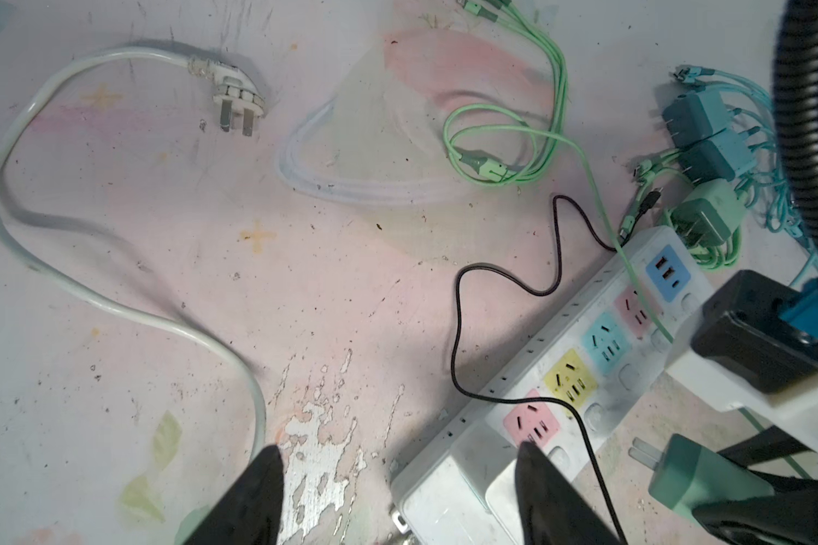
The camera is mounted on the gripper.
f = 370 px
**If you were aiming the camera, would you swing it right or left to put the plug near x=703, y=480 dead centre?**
right

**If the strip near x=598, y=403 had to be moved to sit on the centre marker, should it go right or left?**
left

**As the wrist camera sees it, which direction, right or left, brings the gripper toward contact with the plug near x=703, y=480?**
right

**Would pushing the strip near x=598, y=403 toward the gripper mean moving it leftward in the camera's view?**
yes

